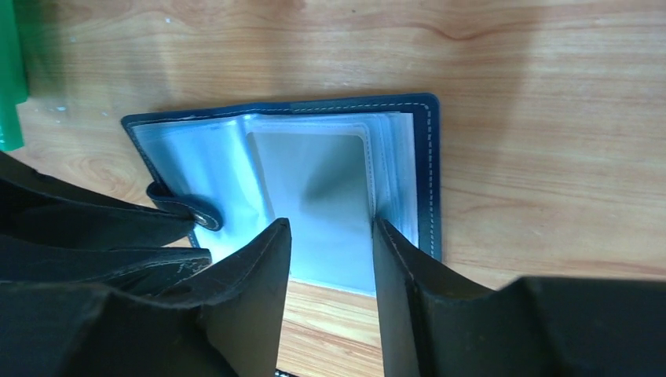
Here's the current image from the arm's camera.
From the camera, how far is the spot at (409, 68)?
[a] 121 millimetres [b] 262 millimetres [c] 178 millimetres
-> a
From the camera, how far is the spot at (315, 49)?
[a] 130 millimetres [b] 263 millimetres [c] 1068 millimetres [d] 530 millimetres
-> a
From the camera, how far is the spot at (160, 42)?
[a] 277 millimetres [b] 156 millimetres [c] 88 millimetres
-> b
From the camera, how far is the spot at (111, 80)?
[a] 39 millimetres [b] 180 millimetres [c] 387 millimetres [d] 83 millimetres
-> b
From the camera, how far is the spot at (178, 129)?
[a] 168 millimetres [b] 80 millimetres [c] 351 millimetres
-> a
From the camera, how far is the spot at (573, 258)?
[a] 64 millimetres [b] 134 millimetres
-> b
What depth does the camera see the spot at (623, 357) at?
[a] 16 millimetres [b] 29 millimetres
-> b
